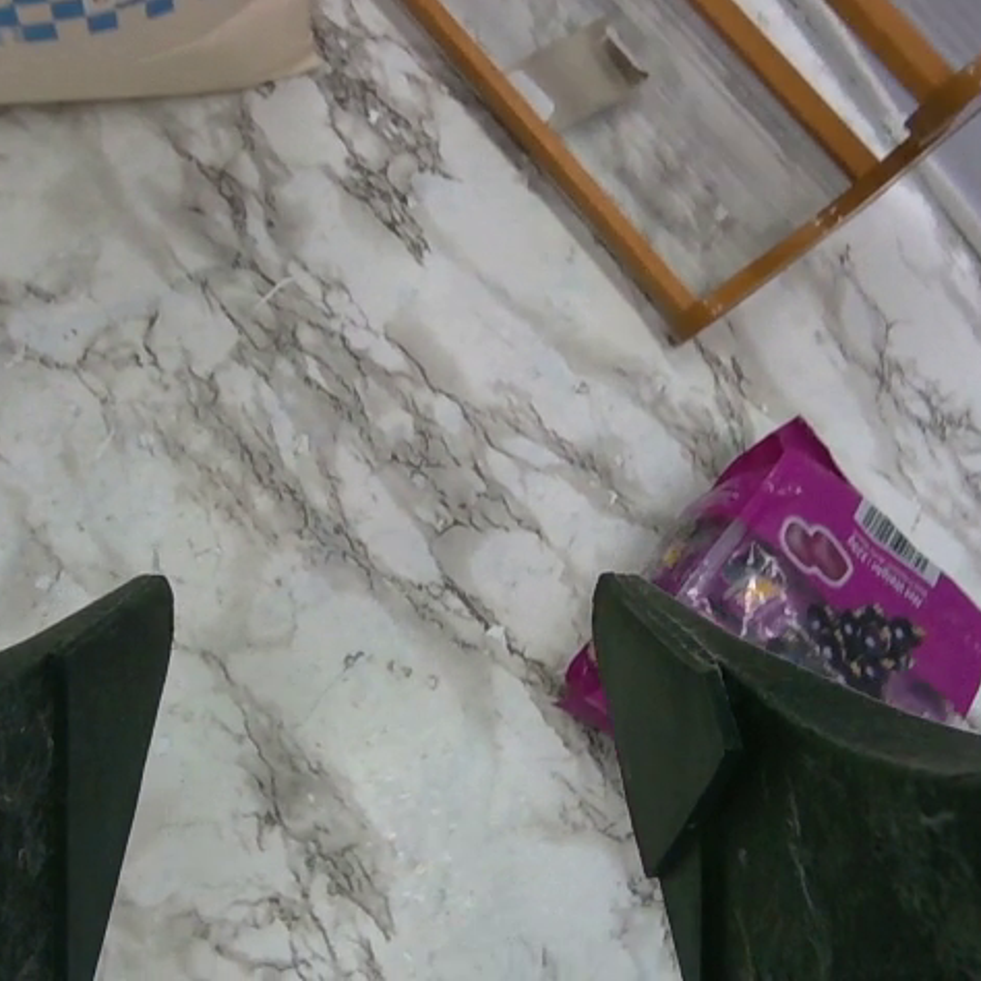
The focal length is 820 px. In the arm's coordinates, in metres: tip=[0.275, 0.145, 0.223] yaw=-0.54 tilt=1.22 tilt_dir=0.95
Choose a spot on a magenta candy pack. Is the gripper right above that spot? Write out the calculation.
Magenta candy pack: pixel (785, 557)
Going straight down, the gripper lands at: (291, 690)
Gap right in the image ~ 0.198 m
Gap up in the image ~ 0.050 m
Image right, in the arm's axes = (cos(yaw), sin(yaw)) = (cos(-0.54), sin(-0.54)) = (0.858, -0.514)
Image up, in the arm's axes = (-sin(yaw), cos(yaw)) = (0.514, 0.858)
Move = gap right * image right + gap up * image up = 0.198 * (0.858, -0.514) + 0.050 * (0.514, 0.858) = (0.196, -0.059) m
Target = tip + move = (0.275, 0.145) + (0.196, -0.059) = (0.471, 0.086) m
Length of the move = sqrt(0.196**2 + (-0.059)**2) = 0.205 m
Lined up (within 0.02 m)? 0.205 >= 0.02, so no
